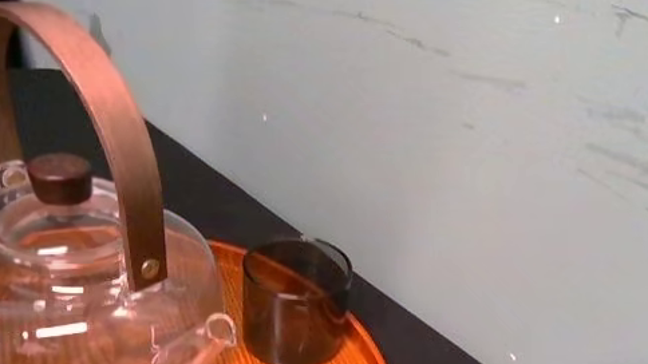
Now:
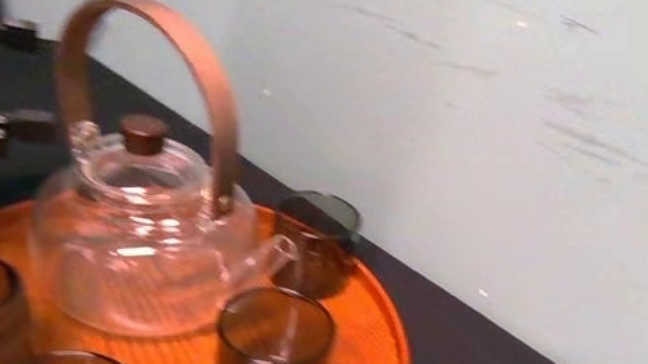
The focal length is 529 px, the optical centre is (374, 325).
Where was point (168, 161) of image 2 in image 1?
[99, 210]
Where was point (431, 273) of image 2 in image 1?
[450, 327]
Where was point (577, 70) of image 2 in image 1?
[632, 76]
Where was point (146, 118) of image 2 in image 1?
[67, 158]
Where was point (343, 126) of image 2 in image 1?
[345, 153]
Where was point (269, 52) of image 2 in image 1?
[264, 71]
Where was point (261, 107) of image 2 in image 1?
[259, 133]
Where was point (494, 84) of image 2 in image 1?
[522, 99]
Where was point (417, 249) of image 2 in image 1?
[432, 298]
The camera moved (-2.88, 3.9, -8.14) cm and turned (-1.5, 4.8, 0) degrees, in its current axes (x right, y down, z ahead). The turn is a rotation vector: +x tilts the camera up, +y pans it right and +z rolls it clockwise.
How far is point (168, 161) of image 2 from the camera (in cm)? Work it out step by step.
Same point in image 1: (99, 210)
Lens distortion: small
Without the rotation = (99, 210) rotated by (1.5, -4.8, 0) degrees = (38, 189)
Parallax in x = 38 − 168 = -130 px
Pixels from centre = 38 − 374 = -336 px
Depth = (focal length × move right − pixels from centre × move ahead) / parallax = (529 × (-2.88) − (-336) × (-8.14)) / (-130) = (-1523.52 − 2735.04) / (-130) = -4258.56 / (-130) = 32.8 cm
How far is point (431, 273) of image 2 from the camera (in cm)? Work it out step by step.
Same point in image 1: (450, 327)
Lens distortion: small
Without the rotation = (450, 327) rotated by (1.5, -4.8, 0) degrees = (405, 313)
Parallax in y = 313 − 273 = 40 px
Pixels from centre = 313 − 325 = -12 px
Depth = (focal length × move down − pixels from centre × move ahead) / parallax = (529 × 3.9 − (-12) × (-8.14)) / 40 = (2063.1 − 97.68) / 40 = 1965.42 / 40 = 49.1 cm
